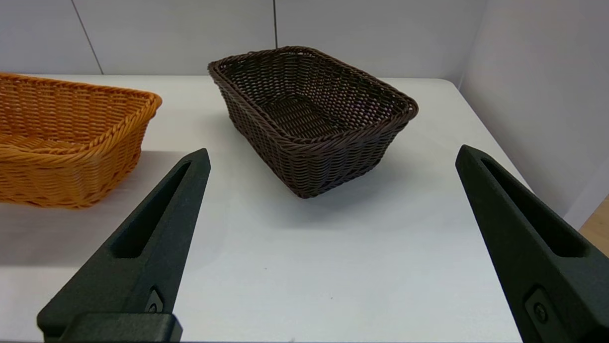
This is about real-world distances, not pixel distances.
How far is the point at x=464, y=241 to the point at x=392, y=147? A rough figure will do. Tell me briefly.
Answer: About 0.18 metres.
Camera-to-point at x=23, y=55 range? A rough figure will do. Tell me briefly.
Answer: The point at x=23, y=55 sits about 0.68 metres away.
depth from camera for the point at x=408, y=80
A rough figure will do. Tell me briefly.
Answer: Close to 0.66 metres.
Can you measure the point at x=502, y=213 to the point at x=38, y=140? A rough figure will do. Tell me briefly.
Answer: It comes to 0.58 metres.
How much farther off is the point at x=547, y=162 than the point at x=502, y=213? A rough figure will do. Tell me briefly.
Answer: Roughly 0.33 metres farther from the camera.
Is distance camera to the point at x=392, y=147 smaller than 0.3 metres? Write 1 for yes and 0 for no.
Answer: 0
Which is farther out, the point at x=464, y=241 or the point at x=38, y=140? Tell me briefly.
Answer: Probably the point at x=38, y=140.
